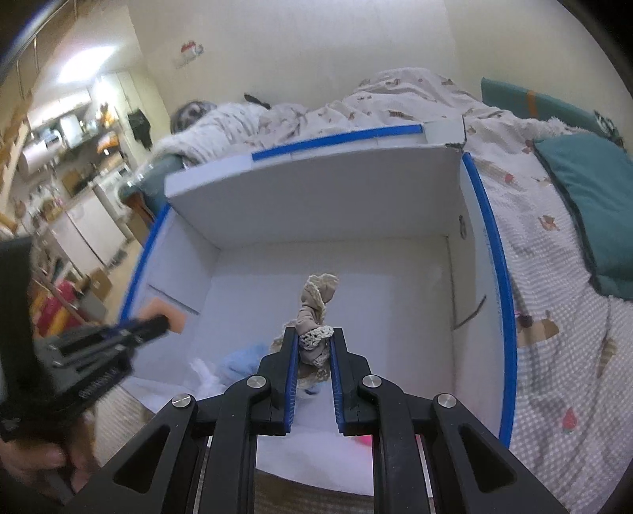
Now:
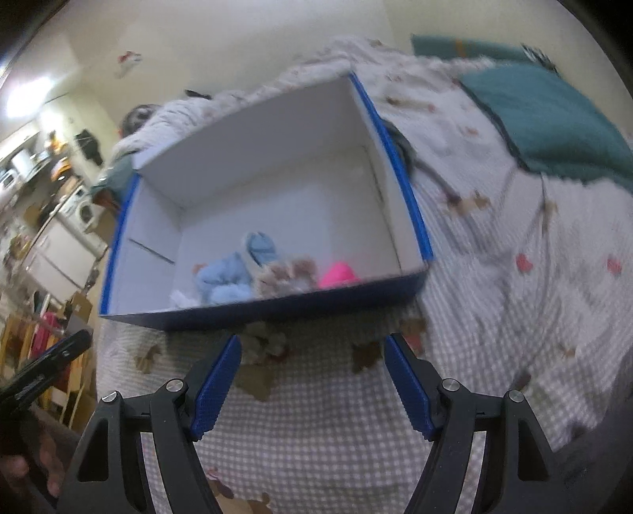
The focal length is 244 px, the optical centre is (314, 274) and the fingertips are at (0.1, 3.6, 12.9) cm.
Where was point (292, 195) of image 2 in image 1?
[353, 279]
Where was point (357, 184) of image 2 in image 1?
[432, 290]
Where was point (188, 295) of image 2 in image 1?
[211, 368]
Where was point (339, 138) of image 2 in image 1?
[422, 220]
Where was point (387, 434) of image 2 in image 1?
out of view
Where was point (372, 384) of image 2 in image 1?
out of view
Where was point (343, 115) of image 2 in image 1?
[436, 195]
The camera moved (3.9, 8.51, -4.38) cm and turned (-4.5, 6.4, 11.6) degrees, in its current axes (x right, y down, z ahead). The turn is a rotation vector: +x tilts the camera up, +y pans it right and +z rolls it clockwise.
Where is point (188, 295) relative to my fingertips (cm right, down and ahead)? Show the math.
Same point in image 1: (211, 368)
Lens distortion: too large to triangulate
Depth ≈ 30.1 cm
Right of the camera ≈ -17.3 cm
Down from the camera ≈ 2.9 cm
From the fingertips = (right, down, depth) - fingertips = (-17.3, 2.9, 30.1) - (0.1, 3.6, 12.9) = (-17.4, -0.7, 17.2) cm
Is that point where the fingertips would close? no
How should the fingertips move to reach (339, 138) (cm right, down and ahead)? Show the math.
Same point in image 1: (422, 220)
Lens distortion: too large to triangulate
Depth ≈ 28.7 cm
Right of the camera ≈ 3.3 cm
Down from the camera ≈ -18.0 cm
From the fingertips = (right, down, depth) - fingertips = (3.3, -18.0, 28.7) - (0.1, 3.6, 12.9) = (3.2, -21.6, 15.8) cm
Is that point where the fingertips would close? no
